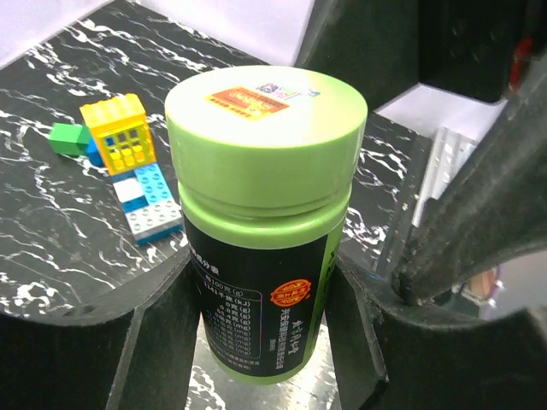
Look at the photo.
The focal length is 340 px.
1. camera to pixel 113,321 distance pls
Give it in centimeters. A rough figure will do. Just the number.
6
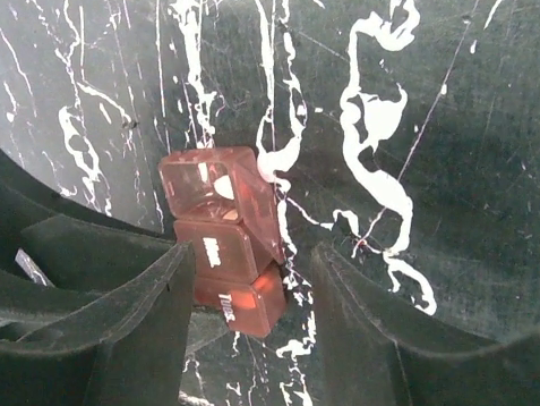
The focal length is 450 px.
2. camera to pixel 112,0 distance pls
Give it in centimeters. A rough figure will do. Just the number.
19
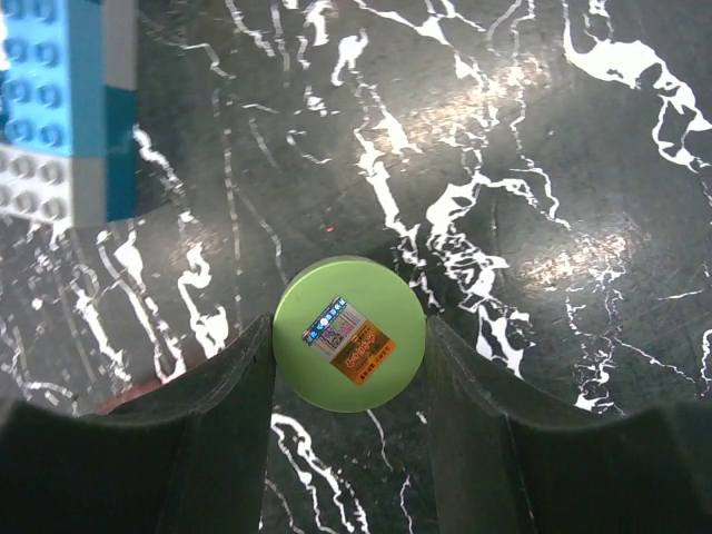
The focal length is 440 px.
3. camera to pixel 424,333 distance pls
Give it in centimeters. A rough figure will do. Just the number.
14
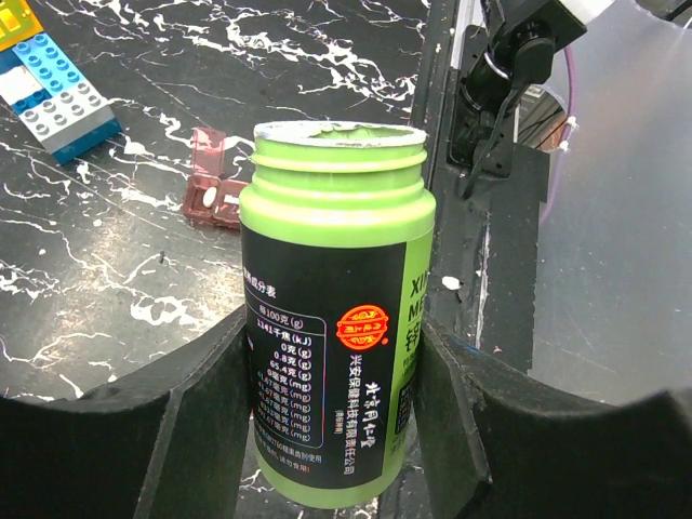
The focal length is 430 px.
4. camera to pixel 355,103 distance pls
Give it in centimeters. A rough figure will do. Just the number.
45
